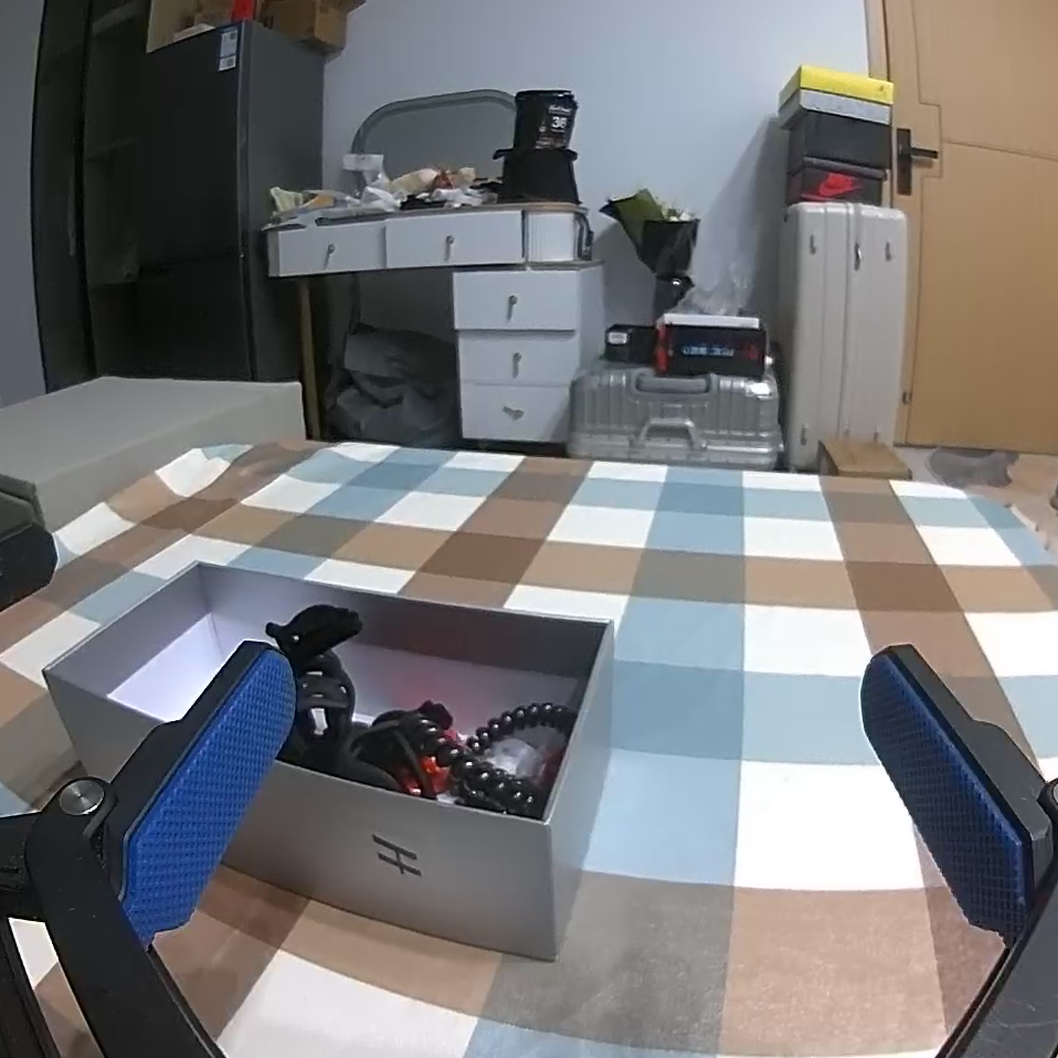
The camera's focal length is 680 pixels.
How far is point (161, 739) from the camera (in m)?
0.073
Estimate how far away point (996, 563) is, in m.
0.378
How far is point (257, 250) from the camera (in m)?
1.860
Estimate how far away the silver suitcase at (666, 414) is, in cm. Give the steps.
True span ~ 46.1 cm
Edge pixels: (571, 409), (779, 421)
Apparent span = sqrt((779 - 571)**2 + (421 - 409)**2) = 208 px
Depth = focal length * true span / apparent span = 680 * 46.1 / 208 = 150.7 cm
